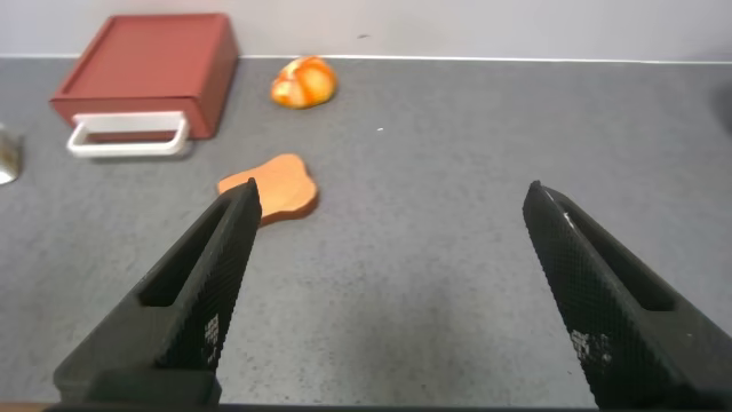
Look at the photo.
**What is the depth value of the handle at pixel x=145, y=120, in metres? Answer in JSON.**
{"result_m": 0.504}

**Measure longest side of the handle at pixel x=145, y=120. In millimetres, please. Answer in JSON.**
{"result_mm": 157}

